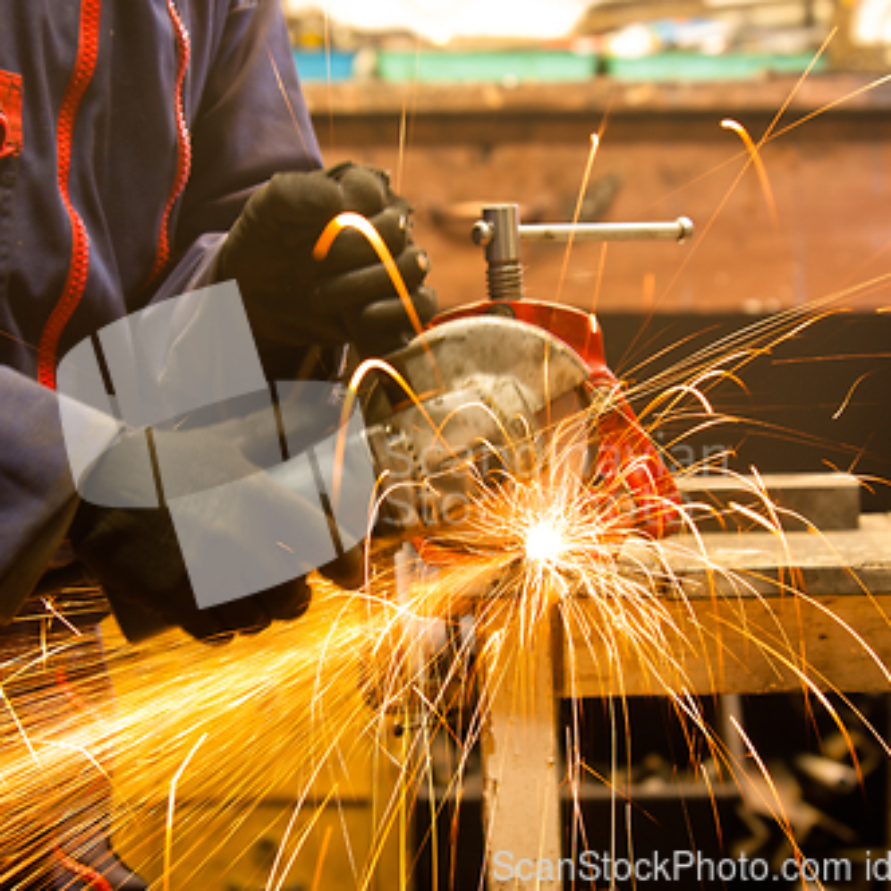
From the lens, the spot at pixel (454, 360) is about 88.3 centimetres away.
Relative to the camera, the black work glove at (221, 527) sits at a depth of 82.7 centimetres.
The straight-line distance between the black work glove at (221, 527) and the spot at pixel (454, 360) is 21.8 centimetres.
In this image, the depth of the spot at pixel (425, 433) is roughly 86.0 centimetres.
Measured point to point, the spot at pixel (755, 615) and the spot at pixel (425, 433) are 33.8 centimetres apart.
The depth of the spot at pixel (755, 615) is 97.0 centimetres.
